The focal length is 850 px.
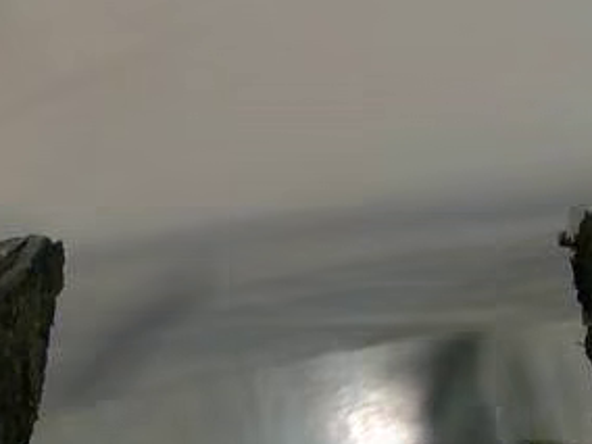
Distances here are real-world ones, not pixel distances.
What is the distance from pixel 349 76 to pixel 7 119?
8.4 centimetres

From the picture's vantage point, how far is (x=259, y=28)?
0.679 ft

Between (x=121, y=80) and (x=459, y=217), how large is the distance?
0.089 m

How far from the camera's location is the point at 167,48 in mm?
204

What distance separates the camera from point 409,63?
0.210 metres

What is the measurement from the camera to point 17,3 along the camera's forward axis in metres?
0.201

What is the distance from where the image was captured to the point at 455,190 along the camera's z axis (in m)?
0.211

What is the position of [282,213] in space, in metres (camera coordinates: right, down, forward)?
(-0.004, -0.002, 0.208)

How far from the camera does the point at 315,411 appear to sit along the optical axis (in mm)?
670

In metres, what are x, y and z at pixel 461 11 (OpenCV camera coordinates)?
(0.041, -0.053, 0.213)

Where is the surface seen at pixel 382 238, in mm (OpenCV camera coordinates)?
(21, 4, 214)

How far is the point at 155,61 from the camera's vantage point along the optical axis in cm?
20.4

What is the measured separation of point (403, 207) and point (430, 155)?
0.014 meters

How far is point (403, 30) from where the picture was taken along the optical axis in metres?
0.211

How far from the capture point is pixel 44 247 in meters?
0.103
